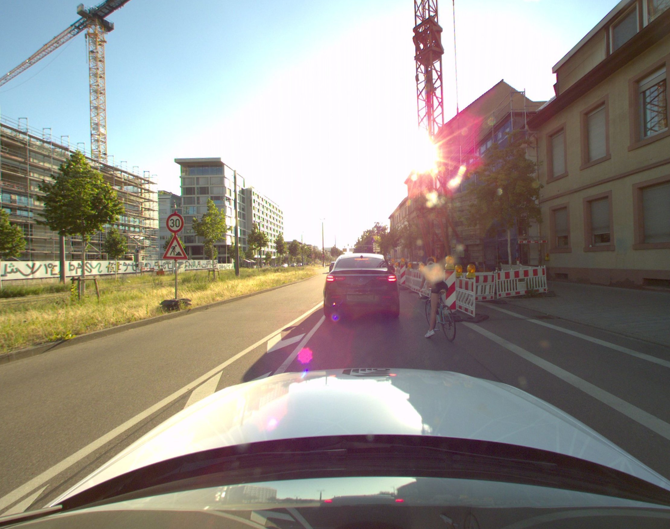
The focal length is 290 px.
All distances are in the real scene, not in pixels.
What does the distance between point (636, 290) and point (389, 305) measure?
9.24m

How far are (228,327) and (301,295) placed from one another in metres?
5.99

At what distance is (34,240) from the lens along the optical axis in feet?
151

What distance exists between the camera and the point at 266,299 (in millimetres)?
11886

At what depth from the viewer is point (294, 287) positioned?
1694 cm

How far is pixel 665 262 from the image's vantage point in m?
8.54

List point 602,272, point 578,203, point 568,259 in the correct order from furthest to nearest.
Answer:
point 568,259 → point 578,203 → point 602,272

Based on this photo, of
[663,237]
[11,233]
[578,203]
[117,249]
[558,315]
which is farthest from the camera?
[117,249]

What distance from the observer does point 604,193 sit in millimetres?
10696

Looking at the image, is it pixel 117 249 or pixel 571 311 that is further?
pixel 117 249

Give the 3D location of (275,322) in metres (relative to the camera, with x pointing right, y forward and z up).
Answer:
(-1.46, 7.55, -1.43)

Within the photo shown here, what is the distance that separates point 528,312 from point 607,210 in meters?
7.21

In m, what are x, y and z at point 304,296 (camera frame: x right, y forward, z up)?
(-1.23, 12.58, -1.34)

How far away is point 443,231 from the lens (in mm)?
16797

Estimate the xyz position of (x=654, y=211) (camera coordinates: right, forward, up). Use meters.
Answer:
(10.94, 8.93, 1.78)

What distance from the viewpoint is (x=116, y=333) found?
669 centimetres

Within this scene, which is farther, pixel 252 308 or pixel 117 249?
pixel 117 249

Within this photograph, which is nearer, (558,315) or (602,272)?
(558,315)

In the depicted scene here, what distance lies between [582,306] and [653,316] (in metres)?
1.66

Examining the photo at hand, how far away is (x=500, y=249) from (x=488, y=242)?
1.54m

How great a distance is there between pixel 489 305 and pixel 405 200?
44.2m

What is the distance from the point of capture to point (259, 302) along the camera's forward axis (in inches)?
439

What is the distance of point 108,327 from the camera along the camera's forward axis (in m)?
6.92
